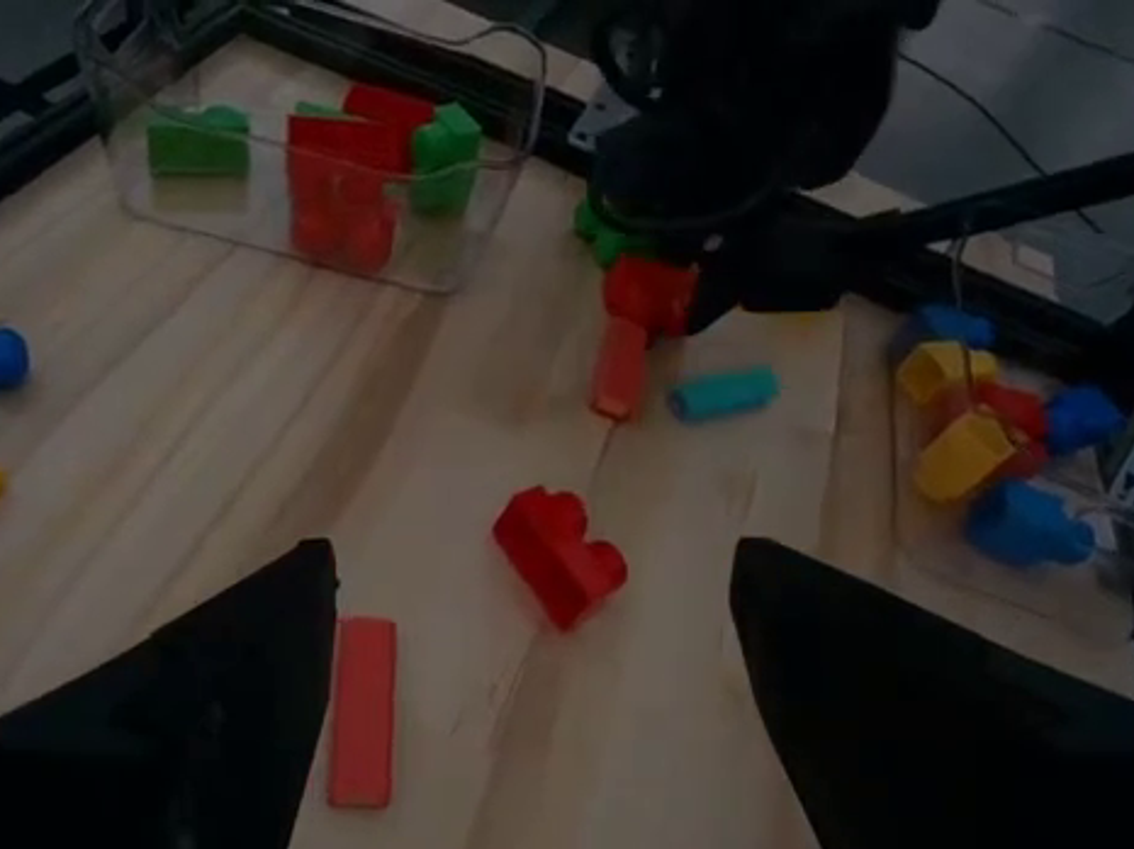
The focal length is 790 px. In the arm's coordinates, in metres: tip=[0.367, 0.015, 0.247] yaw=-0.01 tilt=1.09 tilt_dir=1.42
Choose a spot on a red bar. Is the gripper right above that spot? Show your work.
Red bar: pixel (361, 706)
Spot straight below the gripper: below the image
Offset right in the image ≈ -0.002 m
Offset up in the image ≈ 0.076 m
Image right, in the arm's axes = (cos(yaw), sin(yaw)) = (cos(-0.01), sin(-0.01)) = (1.000, -0.010)
Image up, in the arm's axes = (-sin(yaw), cos(yaw)) = (0.010, 1.000)
Move = offset right · image right + offset up · image up = -0.002 · (1.000, -0.010) + 0.076 · (0.010, 1.000) = (-0.001, 0.076) m
Target = tip + move = (0.367, 0.015) + (-0.001, 0.076) = (0.366, 0.091) m
Length of the move = √((-0.001)² + 0.076²) = 0.076 m
Lined up (within 0.02 m)? 0.076 ≥ 0.02, so no
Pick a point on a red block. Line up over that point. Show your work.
Red block: pixel (560, 553)
Spot straight below the gripper: below the image
Offset right in the image ≈ 0.082 m
Offset up in the image ≈ 0.148 m
Image right, in the arm's axes = (cos(yaw), sin(yaw)) = (cos(-0.01), sin(-0.01)) = (1.000, -0.010)
Image up, in the arm's axes = (-sin(yaw), cos(yaw)) = (0.010, 1.000)
Move = offset right · image right + offset up · image up = 0.082 · (1.000, -0.010) + 0.148 · (0.010, 1.000) = (0.083, 0.147) m
Target = tip + move = (0.367, 0.015) + (0.083, 0.147) = (0.450, 0.162) m
Length of the move = √(0.083² + 0.147²) = 0.169 m
Lined up already (within 0.02 m)? 0.169 ≥ 0.02, so no
